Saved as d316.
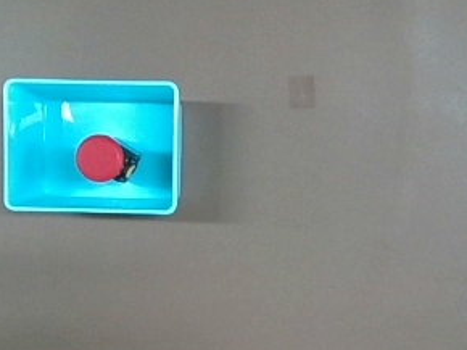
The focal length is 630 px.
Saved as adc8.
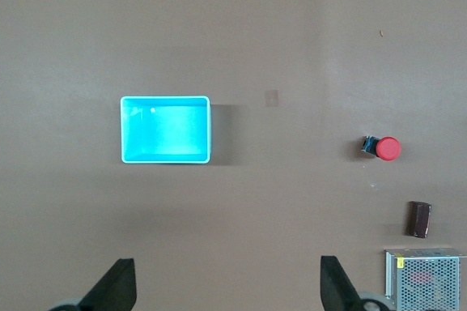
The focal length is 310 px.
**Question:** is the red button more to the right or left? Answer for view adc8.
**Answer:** right

